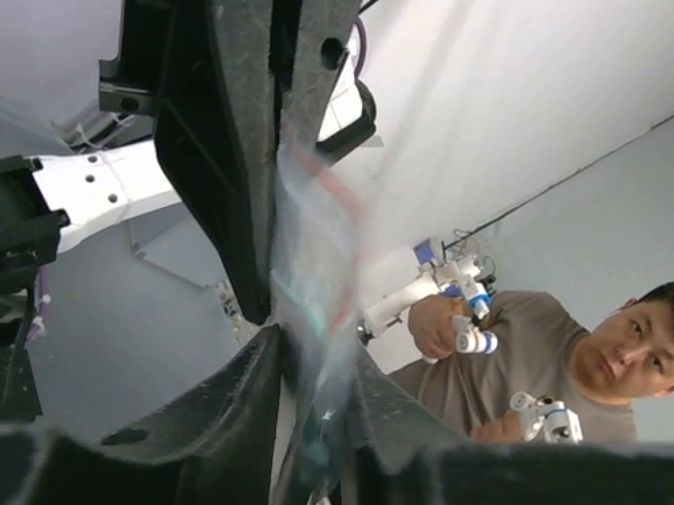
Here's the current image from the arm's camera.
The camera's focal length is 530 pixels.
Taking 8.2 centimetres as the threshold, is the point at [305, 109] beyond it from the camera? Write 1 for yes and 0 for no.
1
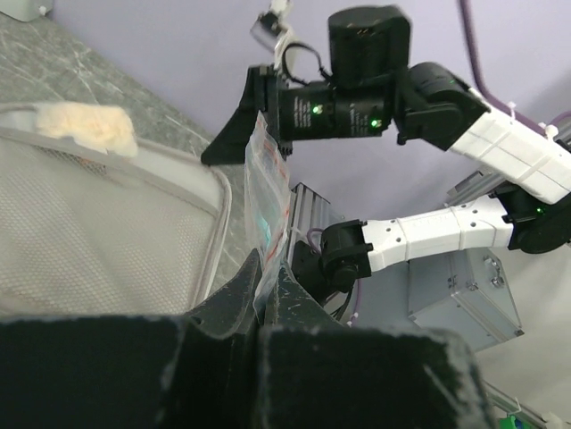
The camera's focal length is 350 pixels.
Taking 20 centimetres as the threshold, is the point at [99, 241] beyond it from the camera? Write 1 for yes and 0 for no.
1
